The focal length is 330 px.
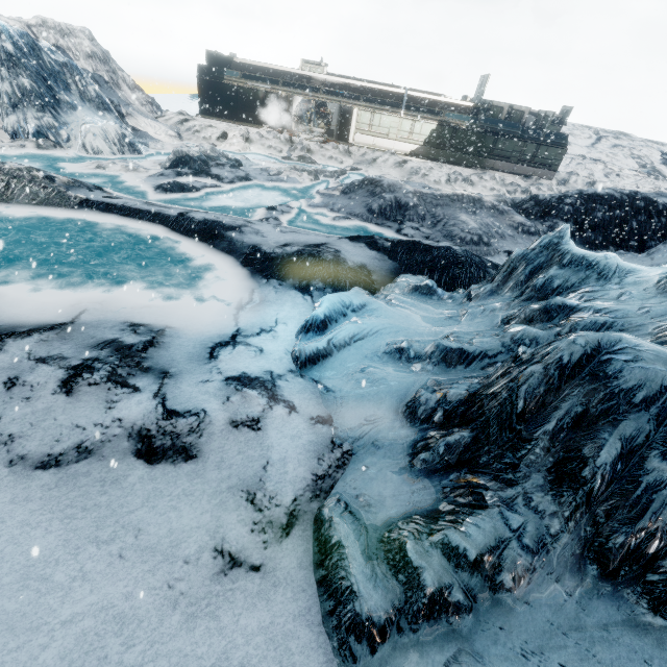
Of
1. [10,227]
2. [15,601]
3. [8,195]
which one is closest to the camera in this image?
[15,601]

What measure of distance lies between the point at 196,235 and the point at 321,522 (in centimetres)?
1073

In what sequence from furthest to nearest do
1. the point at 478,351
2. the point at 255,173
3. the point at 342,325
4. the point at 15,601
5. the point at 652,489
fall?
1. the point at 255,173
2. the point at 342,325
3. the point at 478,351
4. the point at 15,601
5. the point at 652,489

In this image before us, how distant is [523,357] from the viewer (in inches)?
171

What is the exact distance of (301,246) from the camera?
455 inches

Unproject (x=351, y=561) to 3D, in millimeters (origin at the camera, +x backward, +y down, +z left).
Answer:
(-3762, 2569, -206)

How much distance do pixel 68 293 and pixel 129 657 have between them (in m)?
8.22

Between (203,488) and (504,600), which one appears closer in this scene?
(504,600)

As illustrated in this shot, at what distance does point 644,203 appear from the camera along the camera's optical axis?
19.6 m

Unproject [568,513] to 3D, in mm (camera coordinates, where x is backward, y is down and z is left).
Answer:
(-3232, 1742, -2278)

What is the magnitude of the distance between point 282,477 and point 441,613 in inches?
101

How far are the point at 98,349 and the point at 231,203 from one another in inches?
468

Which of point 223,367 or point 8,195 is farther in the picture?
point 8,195

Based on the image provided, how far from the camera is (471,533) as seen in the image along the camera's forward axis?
341 centimetres

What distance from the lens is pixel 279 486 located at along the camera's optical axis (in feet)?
16.1

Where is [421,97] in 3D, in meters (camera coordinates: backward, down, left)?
(-29.84, -21.12, -7.88)

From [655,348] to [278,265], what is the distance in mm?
9062

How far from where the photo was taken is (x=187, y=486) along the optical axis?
4777mm

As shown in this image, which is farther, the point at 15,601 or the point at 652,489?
the point at 15,601

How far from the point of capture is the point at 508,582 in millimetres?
3217

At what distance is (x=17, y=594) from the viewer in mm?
3668

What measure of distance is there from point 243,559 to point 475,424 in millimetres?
3443

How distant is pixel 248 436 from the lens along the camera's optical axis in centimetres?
546
